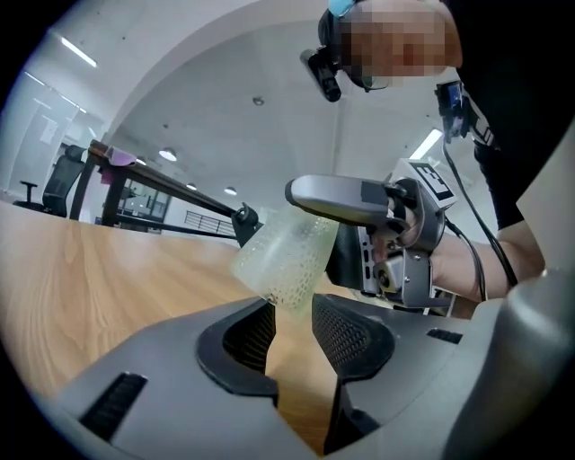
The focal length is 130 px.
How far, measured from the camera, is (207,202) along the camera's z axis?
2.739ft

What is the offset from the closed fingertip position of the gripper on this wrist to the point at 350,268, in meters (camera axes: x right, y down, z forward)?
(0.061, -0.008, 0.034)

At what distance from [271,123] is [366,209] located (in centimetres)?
368.1

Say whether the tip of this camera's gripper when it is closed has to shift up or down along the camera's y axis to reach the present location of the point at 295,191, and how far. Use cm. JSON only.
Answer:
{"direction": "up", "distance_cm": 8.2}

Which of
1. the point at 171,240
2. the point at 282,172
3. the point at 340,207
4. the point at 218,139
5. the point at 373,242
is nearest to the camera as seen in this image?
the point at 340,207

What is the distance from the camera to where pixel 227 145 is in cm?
361.9

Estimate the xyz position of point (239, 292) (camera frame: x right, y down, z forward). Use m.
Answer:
(-0.105, 0.131, 0.256)

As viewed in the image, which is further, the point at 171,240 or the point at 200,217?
the point at 200,217

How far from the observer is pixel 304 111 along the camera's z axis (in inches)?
90.68

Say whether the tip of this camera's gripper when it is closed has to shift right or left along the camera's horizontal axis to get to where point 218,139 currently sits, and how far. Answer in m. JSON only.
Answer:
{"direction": "left", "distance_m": 2.172}

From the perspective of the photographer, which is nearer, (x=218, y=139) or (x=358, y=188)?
(x=358, y=188)

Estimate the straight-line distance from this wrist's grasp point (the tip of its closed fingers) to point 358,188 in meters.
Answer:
0.097

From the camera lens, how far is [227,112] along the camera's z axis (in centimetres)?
245.6

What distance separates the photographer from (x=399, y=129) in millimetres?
1910

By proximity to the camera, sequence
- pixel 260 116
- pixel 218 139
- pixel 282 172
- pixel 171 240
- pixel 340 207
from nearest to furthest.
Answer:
pixel 340 207 → pixel 171 240 → pixel 260 116 → pixel 218 139 → pixel 282 172

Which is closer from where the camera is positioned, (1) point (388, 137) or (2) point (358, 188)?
(2) point (358, 188)

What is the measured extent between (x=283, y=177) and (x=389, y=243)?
209.51 inches

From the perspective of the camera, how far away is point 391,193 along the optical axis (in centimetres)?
10.3

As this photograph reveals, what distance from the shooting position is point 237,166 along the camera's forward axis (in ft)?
15.581

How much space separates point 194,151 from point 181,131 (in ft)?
3.257

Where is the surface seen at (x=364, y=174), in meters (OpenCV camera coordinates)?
(2.283, -1.684, 3.732)

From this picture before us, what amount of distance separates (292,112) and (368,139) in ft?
5.866

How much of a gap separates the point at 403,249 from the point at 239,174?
5.994 m

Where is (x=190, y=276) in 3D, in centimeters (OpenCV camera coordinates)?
(-21.2, 10.1, 24.3)

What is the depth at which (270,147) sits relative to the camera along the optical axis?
11.836ft

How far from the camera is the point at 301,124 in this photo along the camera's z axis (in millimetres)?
2652

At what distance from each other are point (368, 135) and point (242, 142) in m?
3.363
